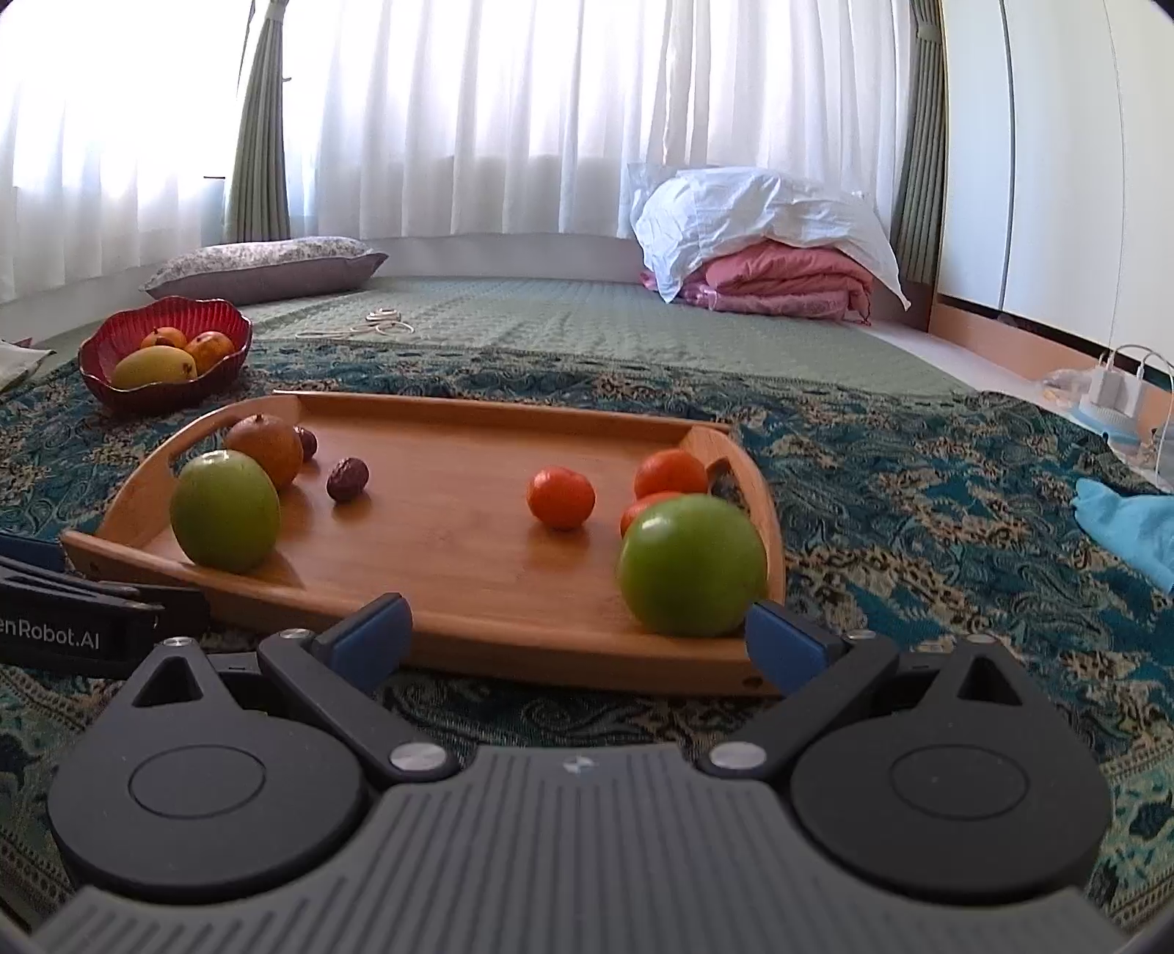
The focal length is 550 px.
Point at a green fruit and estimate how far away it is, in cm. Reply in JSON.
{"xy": [690, 571], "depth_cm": 18.8}
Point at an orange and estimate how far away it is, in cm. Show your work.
Position in the image: (560, 494)
Edges: (528, 486), (591, 511)
Apparent size = √((591 − 528)² + (511 − 486)²) = 68 px
Physical size ≈ 3.4 cm
Distance from the camera = focal length × physical size ÷ apparent size = 550 × 3.4 ÷ 68 = 27.5 cm
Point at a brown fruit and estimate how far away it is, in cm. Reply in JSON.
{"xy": [266, 439], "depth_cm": 27.4}
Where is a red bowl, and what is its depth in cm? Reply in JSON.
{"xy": [119, 336], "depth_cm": 45.9}
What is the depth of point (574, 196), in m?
1.537
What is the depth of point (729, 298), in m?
1.258
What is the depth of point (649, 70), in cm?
135.0
